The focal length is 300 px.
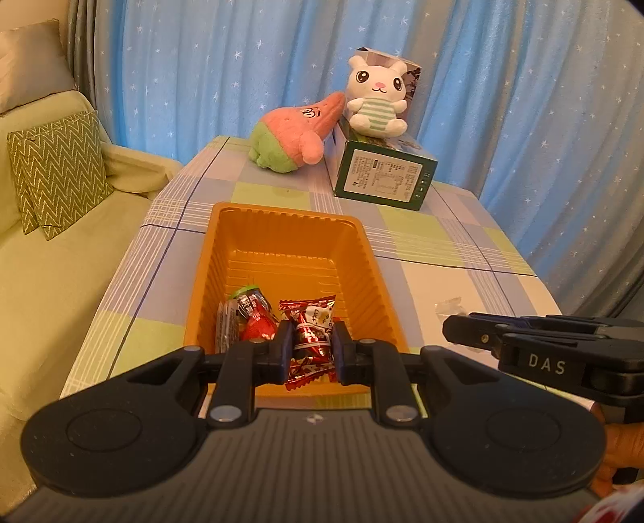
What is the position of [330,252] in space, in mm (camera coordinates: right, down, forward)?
(24, -5, 453)

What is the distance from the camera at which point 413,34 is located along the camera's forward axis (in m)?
0.630

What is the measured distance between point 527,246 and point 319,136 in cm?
92.4

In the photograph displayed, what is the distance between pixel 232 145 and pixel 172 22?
64.3cm

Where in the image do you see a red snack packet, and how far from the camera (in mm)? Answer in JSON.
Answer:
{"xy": [312, 326], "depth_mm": 143}

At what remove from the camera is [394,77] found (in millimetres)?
519

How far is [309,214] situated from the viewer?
42.8 centimetres

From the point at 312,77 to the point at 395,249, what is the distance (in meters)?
0.645

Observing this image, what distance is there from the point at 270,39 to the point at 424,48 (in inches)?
17.65

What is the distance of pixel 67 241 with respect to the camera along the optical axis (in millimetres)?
763

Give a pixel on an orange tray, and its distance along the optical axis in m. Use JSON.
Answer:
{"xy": [281, 249], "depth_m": 0.439}

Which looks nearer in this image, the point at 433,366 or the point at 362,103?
the point at 433,366

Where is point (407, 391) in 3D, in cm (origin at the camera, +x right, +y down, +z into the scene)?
(2.4, 3.5, 6.9)

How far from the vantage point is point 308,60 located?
0.799m

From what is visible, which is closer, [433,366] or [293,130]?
[433,366]

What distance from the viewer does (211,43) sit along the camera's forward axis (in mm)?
790

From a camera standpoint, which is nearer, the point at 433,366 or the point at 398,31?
the point at 433,366

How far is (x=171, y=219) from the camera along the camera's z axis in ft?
1.470

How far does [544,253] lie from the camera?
964 millimetres
